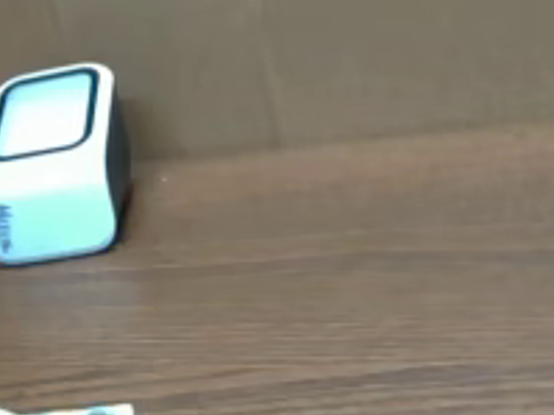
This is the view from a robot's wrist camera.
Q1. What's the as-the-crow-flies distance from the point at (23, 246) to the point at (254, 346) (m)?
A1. Approx. 0.189m.

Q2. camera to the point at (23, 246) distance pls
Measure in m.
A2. Approx. 0.553m.

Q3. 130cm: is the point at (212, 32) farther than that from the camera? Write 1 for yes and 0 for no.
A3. 0

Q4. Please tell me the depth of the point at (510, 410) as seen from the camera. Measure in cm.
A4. Approx. 37.2cm.

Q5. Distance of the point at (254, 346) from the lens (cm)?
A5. Approx. 44.2cm.

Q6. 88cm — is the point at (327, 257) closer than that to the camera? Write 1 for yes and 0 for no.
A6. 1

